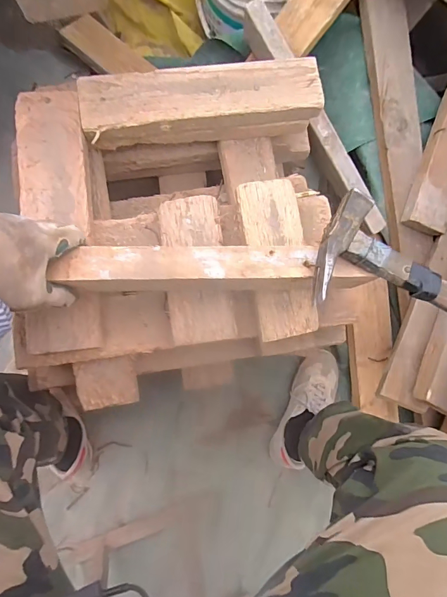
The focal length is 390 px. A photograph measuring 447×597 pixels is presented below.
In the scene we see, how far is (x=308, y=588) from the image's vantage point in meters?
0.400

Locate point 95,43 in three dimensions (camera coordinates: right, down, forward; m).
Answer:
(-0.308, -0.612, 0.930)

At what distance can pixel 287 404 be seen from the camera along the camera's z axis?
88.5cm

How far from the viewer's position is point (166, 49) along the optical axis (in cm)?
100.2

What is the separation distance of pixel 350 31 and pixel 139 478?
1.045m

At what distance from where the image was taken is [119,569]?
787 mm

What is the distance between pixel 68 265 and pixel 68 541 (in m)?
0.699

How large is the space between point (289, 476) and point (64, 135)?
2.576 ft

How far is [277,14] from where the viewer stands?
2.504 ft

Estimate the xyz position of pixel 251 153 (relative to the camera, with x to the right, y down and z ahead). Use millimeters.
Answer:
(46, -238, 637)

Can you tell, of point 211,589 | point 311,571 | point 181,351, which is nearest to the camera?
point 311,571

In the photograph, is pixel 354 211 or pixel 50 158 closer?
pixel 354 211

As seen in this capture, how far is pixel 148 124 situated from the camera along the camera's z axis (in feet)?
1.826

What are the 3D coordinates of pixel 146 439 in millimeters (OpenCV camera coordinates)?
(-163, 299, 821)

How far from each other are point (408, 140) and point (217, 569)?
3.129 feet

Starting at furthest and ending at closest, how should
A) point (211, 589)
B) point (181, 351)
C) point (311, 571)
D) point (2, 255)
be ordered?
point (211, 589), point (181, 351), point (311, 571), point (2, 255)

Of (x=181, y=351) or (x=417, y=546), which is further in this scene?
(x=181, y=351)

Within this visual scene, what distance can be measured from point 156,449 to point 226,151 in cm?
60.7

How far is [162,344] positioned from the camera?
1.785ft

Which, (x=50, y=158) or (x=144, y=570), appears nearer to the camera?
(x=50, y=158)

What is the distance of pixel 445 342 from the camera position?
0.665 meters

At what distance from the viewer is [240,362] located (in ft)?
2.882

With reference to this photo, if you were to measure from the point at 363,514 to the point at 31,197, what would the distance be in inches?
21.94
